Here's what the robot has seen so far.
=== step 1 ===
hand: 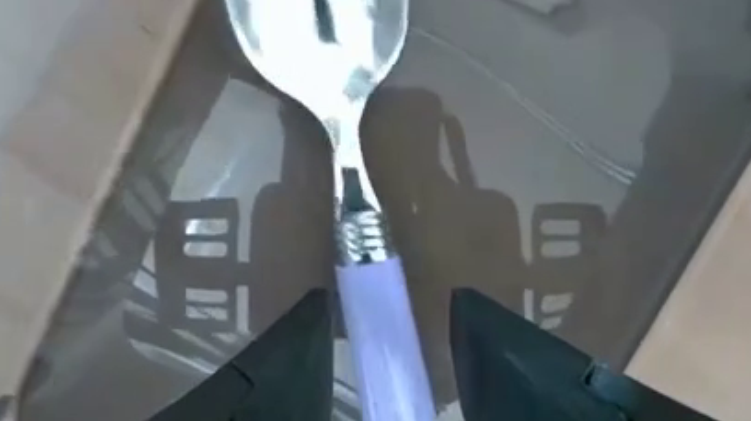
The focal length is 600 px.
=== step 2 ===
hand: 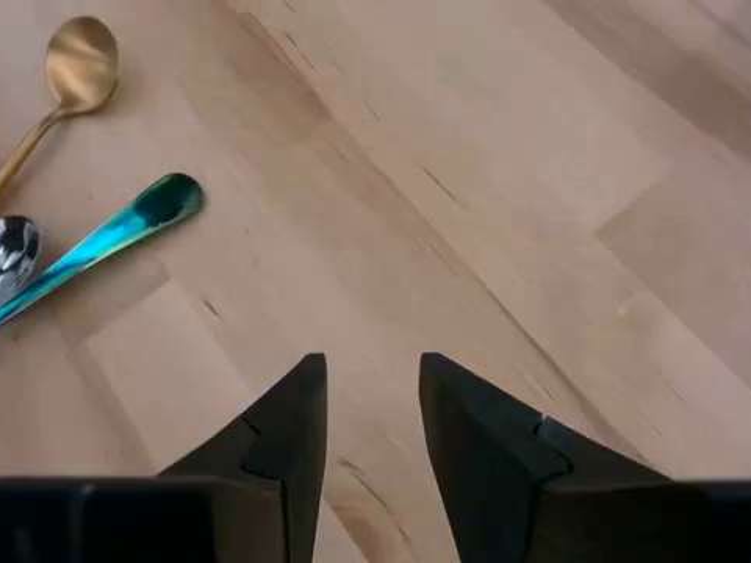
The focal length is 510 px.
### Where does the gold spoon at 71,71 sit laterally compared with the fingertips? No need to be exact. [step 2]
Left: 0.12 m

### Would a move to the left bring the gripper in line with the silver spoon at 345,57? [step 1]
Yes

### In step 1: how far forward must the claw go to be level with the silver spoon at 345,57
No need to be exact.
0.02 m

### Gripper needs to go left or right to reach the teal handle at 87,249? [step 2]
Left

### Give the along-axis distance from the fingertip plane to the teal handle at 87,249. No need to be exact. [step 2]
0.09 m

